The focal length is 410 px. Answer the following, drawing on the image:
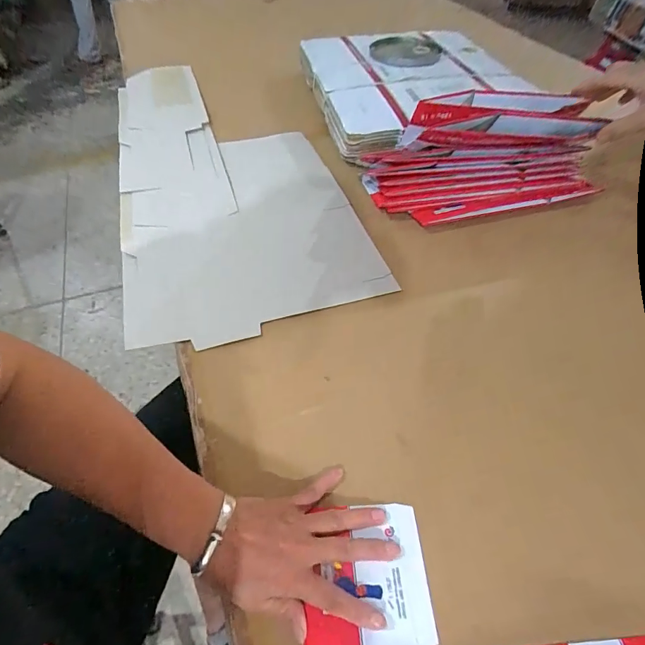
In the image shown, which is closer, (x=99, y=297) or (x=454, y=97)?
(x=454, y=97)

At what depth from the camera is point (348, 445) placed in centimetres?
43.2

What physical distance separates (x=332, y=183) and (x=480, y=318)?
36.0 cm

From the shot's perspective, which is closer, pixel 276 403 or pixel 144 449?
pixel 144 449

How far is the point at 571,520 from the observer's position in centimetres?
38.6

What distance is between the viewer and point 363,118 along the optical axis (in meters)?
0.741

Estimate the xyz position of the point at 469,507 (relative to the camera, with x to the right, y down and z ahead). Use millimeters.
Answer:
(142, 179, 392)

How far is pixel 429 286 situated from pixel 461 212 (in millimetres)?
170

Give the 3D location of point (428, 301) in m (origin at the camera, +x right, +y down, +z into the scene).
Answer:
(0.148, -0.029, 0.564)

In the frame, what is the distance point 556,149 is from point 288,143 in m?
0.482

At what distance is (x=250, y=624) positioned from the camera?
32.9 cm

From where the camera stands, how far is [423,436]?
441mm

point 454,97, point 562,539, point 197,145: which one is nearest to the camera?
point 562,539

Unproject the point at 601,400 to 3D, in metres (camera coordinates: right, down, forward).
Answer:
(0.343, 0.096, 0.498)

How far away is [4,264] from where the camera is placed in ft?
5.332

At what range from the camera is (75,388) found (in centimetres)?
31.3

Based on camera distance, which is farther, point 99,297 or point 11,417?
point 99,297

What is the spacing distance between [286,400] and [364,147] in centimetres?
51.0

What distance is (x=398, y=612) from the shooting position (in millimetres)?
335

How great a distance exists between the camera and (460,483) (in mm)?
406

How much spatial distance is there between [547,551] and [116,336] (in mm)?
1382

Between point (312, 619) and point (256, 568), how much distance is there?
0.208ft

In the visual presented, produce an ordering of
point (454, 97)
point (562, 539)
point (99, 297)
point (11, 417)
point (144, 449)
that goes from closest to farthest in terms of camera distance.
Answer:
point (11, 417) < point (144, 449) < point (562, 539) < point (454, 97) < point (99, 297)
